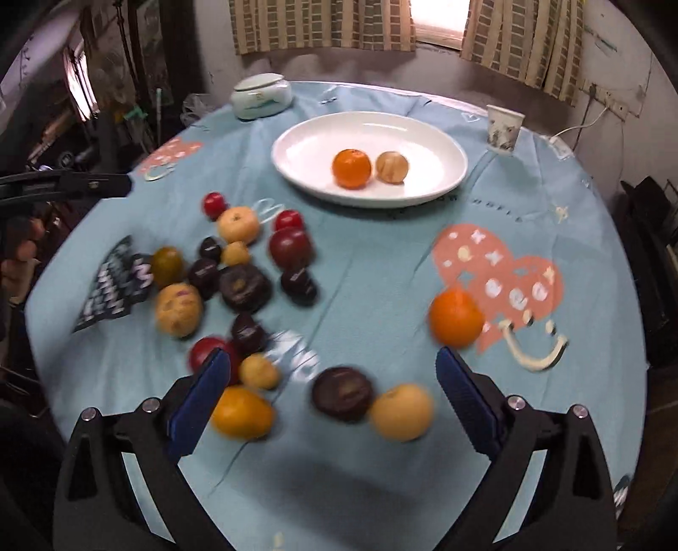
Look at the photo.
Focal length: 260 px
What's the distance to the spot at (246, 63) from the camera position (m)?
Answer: 1.01 meters
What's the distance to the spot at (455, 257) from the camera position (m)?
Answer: 0.23 meters
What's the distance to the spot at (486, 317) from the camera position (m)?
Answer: 0.19 meters
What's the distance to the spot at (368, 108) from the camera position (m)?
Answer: 0.46 meters
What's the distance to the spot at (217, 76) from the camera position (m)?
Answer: 1.12 meters
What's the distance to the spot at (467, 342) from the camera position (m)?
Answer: 0.17 meters
